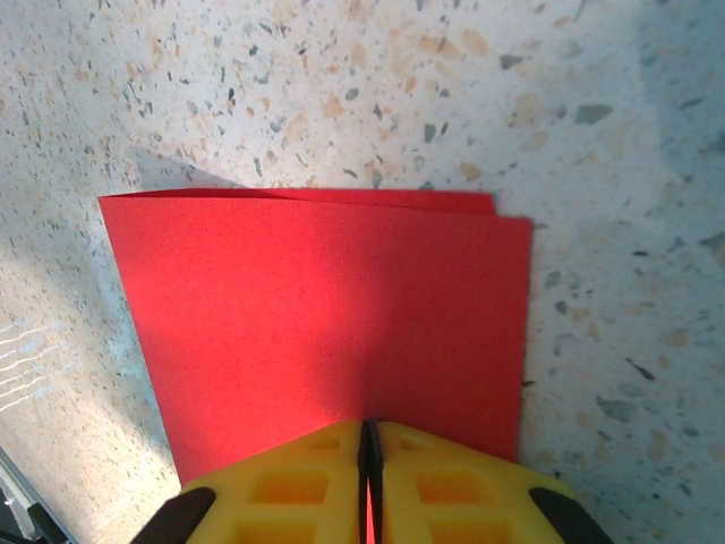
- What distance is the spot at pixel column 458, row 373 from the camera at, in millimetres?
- Roughly 73 millimetres from the viewpoint.
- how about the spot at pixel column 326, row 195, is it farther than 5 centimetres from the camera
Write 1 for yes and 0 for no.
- 1
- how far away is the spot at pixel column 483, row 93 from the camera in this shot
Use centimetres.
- Roughly 5.7 centimetres.
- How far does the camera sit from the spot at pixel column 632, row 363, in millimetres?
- Close to 57 millimetres.
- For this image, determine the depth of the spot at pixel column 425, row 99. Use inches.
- Somewhere near 2.5 inches.
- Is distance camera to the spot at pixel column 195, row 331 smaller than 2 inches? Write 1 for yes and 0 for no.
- 0
